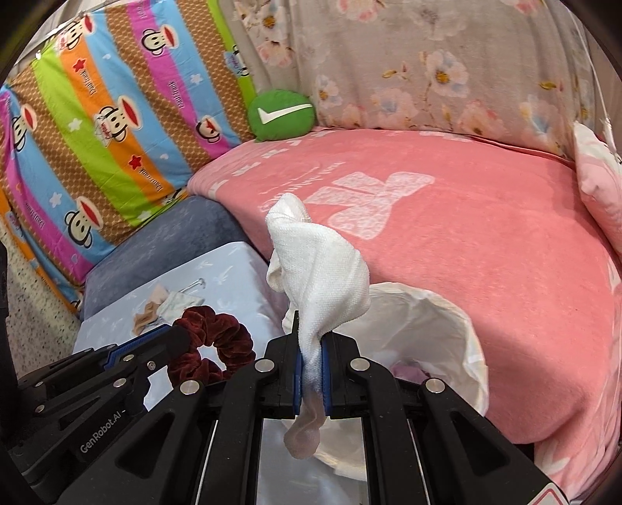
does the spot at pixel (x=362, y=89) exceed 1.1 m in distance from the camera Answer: Nope
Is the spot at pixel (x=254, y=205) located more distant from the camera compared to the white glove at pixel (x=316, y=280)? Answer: Yep
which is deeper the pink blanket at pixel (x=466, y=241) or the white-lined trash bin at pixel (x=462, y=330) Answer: My answer is the pink blanket.
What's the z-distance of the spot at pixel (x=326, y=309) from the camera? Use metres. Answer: 0.094 m or so.
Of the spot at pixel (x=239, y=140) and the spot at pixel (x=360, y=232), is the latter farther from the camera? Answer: Nope
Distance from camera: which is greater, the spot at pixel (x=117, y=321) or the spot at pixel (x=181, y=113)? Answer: The spot at pixel (x=181, y=113).
